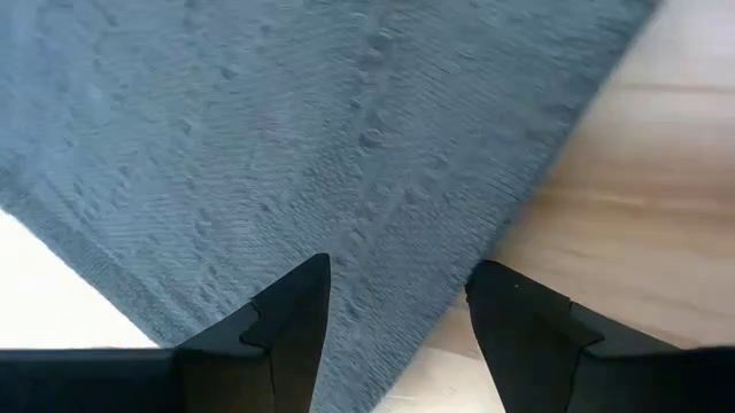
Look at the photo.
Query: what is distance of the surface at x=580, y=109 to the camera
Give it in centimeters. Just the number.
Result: 9.3
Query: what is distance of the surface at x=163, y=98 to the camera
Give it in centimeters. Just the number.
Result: 14.2
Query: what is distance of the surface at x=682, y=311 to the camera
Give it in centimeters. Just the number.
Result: 8.6
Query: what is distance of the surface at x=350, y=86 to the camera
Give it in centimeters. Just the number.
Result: 11.5
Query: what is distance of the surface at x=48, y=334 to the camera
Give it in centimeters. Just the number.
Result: 19.1
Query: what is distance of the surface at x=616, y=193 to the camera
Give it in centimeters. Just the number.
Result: 8.7
